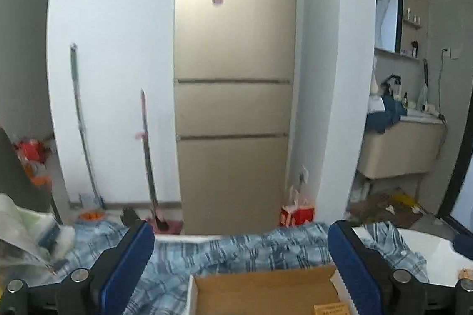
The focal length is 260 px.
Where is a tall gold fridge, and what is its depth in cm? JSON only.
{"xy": [235, 16], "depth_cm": 94.5}
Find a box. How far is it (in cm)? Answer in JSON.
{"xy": [272, 305], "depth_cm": 33.9}
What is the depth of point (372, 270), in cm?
7.9
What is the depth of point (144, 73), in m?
1.42
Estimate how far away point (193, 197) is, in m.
1.22
